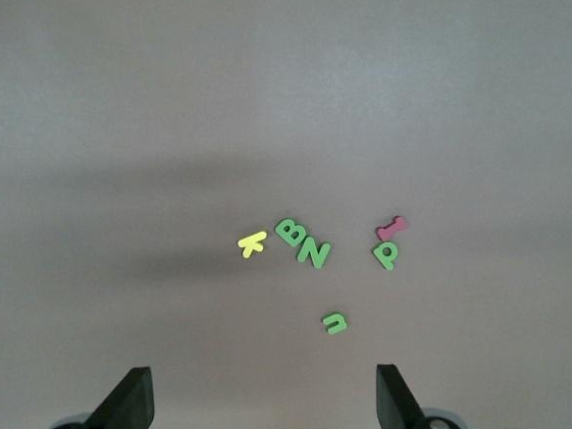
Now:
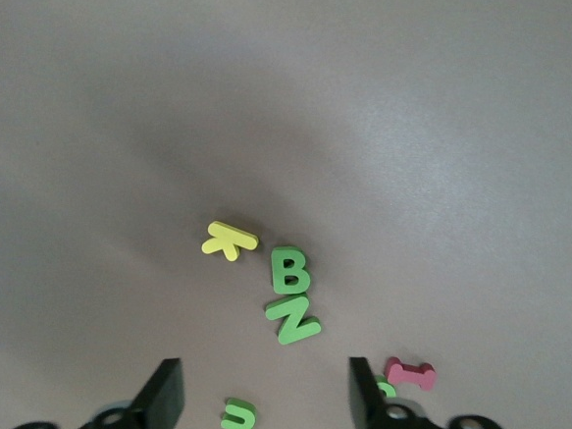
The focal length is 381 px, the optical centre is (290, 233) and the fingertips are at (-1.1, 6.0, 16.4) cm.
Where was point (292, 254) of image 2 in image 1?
[285, 223]
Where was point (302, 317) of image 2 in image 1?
[316, 247]
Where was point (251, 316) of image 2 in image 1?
[294, 267]
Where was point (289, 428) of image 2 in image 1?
[364, 306]
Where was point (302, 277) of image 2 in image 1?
[299, 229]
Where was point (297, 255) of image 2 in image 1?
[287, 221]
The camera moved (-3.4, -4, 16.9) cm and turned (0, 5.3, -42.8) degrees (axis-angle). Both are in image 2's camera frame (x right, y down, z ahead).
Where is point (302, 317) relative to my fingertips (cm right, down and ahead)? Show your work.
In image 1: (316, 247)
Lens distortion: small
Corrected for the turn = (316, 247) rotated by (0, -5.3, 42.8) degrees = (267, 248)
Shift in y = 248 - 317 = -69 px
Pixels from centre = 248 - 233 = 15 px
Depth = (focal length · move down - pixels from centre · move ahead) / shift = (381 · (-4) - 15 · 16.9) / (-69) = (-1524 - 253.5) / (-69) = -1777.5 / (-69) = 25.8 cm
Right of the camera = (x - centre x) · depth / focal length = (302 - 290) · 25.8 / 381 = 0.8 cm
Down from the camera = (y - centre y) · depth / focal length = (317 - 233) · 25.8 / 381 = 5.7 cm
From the fingertips = (right, down, depth) - fingertips = (0.8, 5.7, 25.8) - (-1.1, 6.0, 16.4) = (1.9, -0.3, 9.4) cm
Would closing now pinch that exact spot? no
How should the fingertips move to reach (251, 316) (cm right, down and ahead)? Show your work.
In image 1: (294, 267)
Lens distortion: small
Corrected for the turn = (294, 267) rotated by (0, -5.3, 42.8) degrees = (238, 248)
Shift in y = 248 - 316 = -68 px
Pixels from centre = 248 - 233 = 15 px
Depth = (focal length · move down - pixels from centre · move ahead) / shift = (381 · (-4) - 15 · 16.9) / (-68) = (-1524 - 253.5) / (-68) = -1777.5 / (-68) = 26.1 cm
Right of the camera = (x - centre x) · depth / focal length = (251 - 290) · 26.1 / 381 = -2.7 cm
Down from the camera = (y - centre y) · depth / focal length = (316 - 233) · 26.1 / 381 = 5.7 cm
From the fingertips = (right, down, depth) - fingertips = (-2.7, 5.7, 26.1) - (-1.1, 6.0, 16.4) = (-1.6, -0.3, 9.7) cm
Would closing now pinch that exact spot? no
